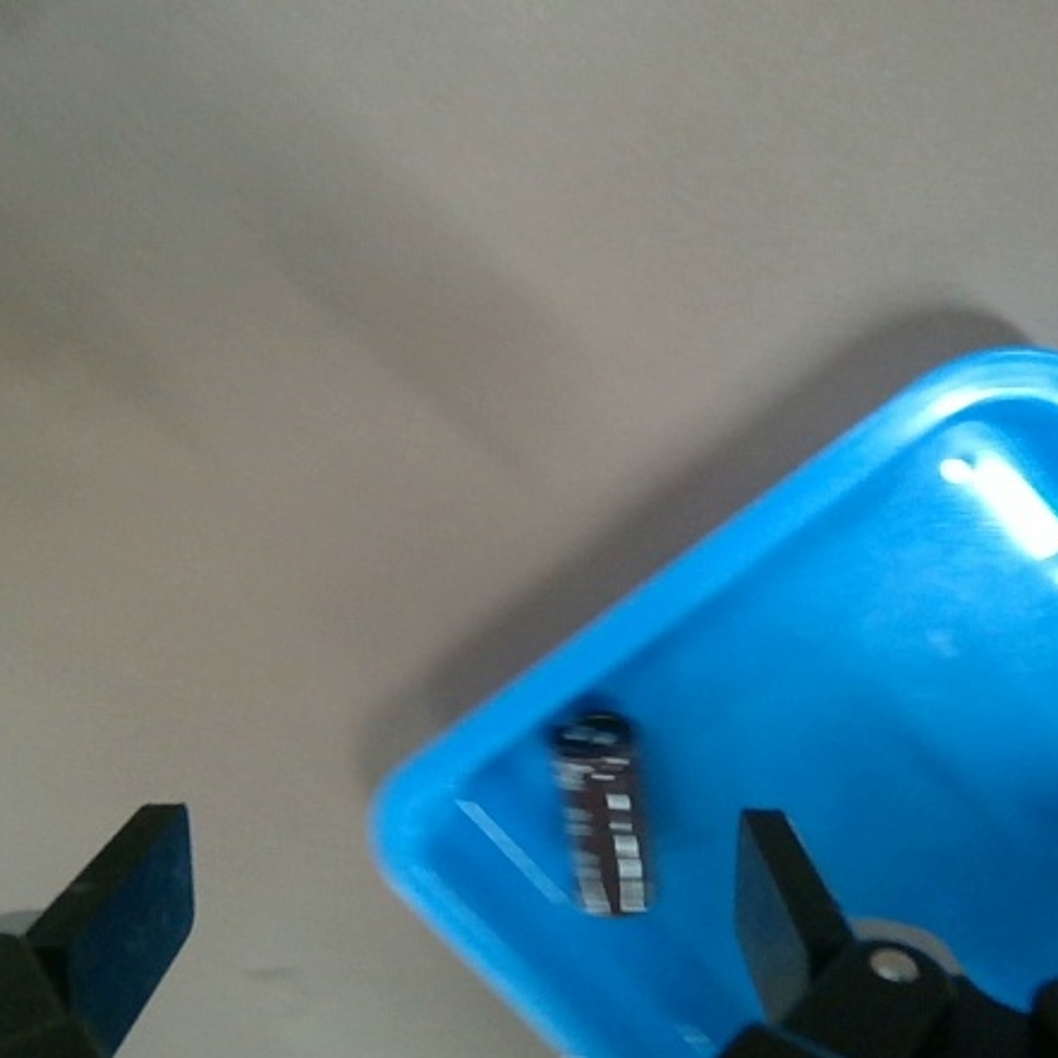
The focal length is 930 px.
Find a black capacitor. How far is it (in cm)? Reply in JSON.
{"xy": [604, 815], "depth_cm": 29.3}
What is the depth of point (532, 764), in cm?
32.1
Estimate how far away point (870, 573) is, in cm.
28.5
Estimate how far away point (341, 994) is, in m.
0.369
